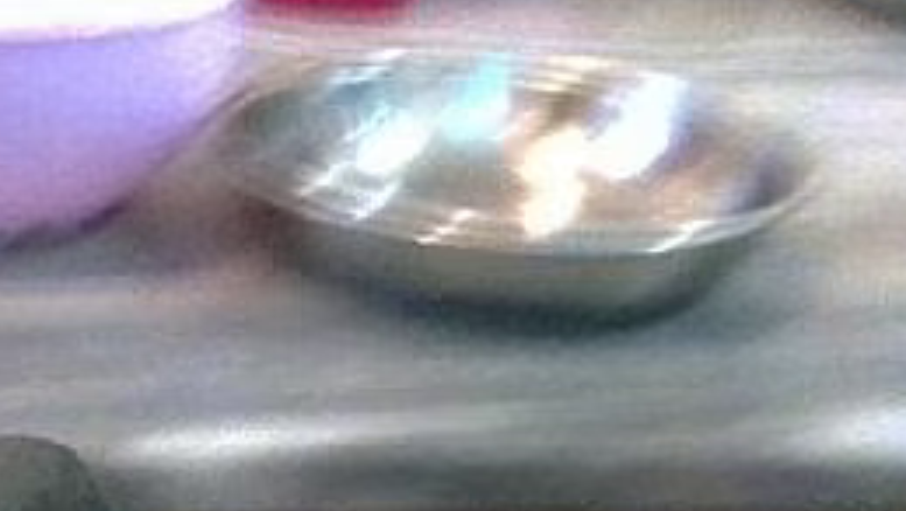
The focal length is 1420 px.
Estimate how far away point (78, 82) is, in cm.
32.3
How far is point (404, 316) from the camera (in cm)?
35.0
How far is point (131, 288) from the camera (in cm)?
35.2
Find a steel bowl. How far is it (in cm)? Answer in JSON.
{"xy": [463, 180], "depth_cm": 41.2}
